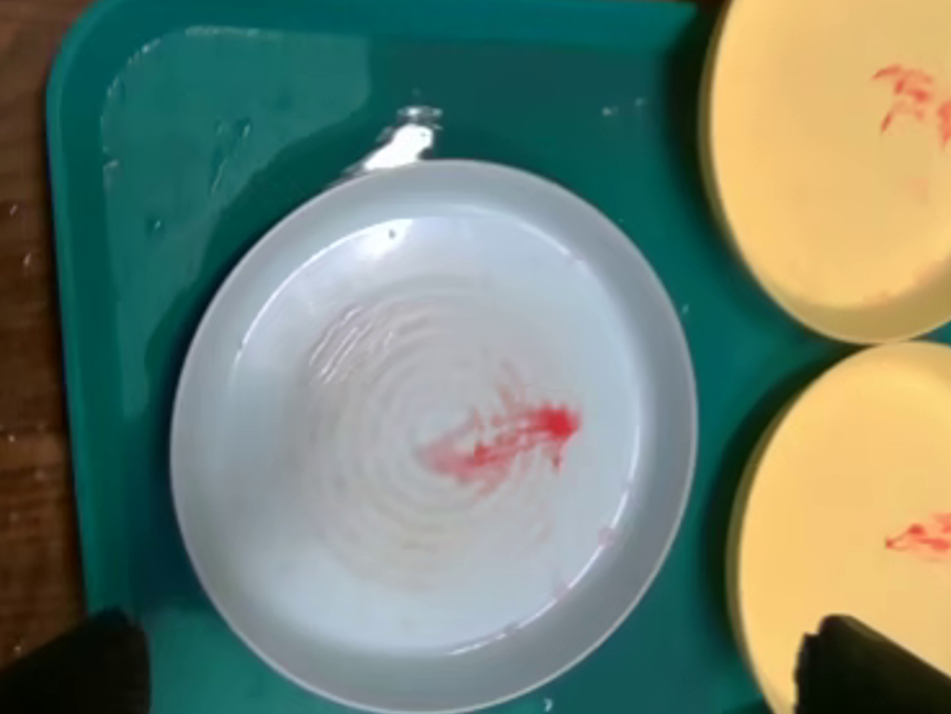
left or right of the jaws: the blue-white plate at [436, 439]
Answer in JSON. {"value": "left"}
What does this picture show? It shows a whitish plate and yellow plates, all with red smears, on a green tray seen from above.
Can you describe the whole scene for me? A green tray with wet patches sits on a dark brown wooden surface. On it are a pale, whitish plate near the middle and yellow plates partly cut off at the right, each marked with red smears. Dark gripper tips poke in at the bottom corners.
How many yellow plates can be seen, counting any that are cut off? Two yellow plates.
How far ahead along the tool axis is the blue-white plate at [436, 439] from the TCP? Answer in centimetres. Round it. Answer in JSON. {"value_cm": 18}
